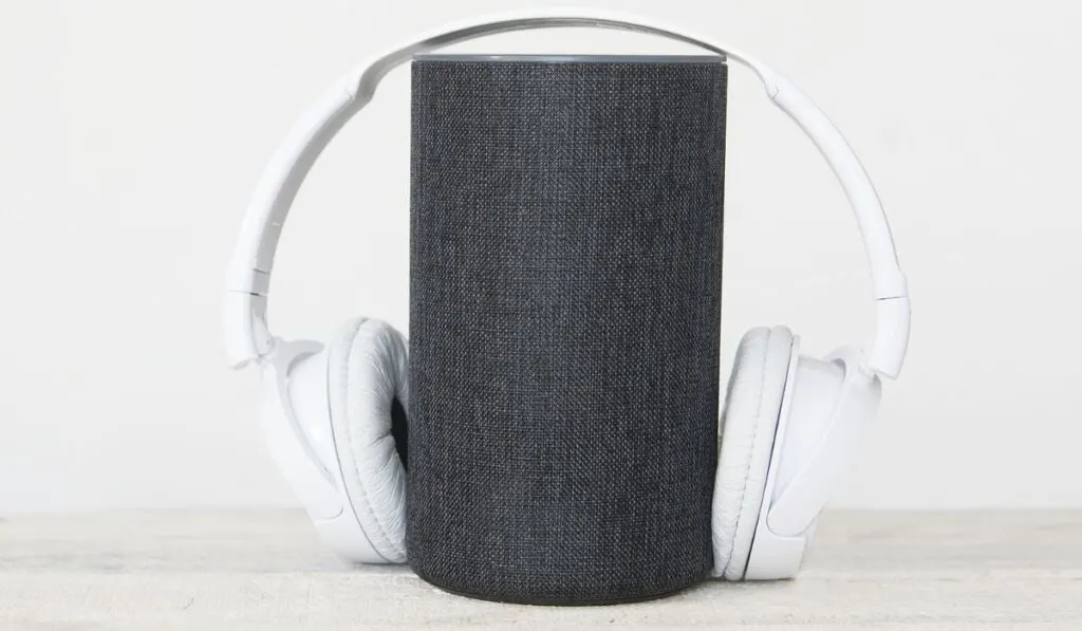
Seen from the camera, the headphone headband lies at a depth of 797 millimeters.
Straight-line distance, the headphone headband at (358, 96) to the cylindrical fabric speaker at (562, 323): 95 millimeters.
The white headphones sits 805 millimeters from the camera.
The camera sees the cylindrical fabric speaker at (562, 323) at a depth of 762 millimeters.
